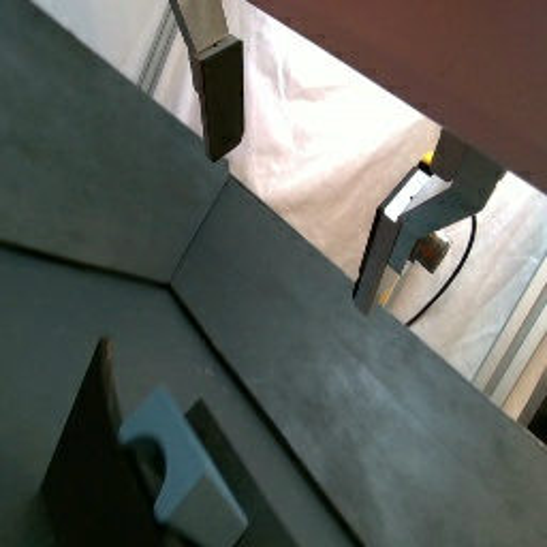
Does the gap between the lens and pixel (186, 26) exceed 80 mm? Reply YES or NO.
YES
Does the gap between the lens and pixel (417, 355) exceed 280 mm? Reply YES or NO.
YES
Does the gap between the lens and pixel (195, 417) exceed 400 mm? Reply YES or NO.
NO
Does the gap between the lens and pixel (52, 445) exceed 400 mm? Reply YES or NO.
NO
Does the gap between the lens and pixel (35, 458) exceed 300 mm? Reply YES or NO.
NO
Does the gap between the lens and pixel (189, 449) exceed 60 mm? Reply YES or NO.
YES
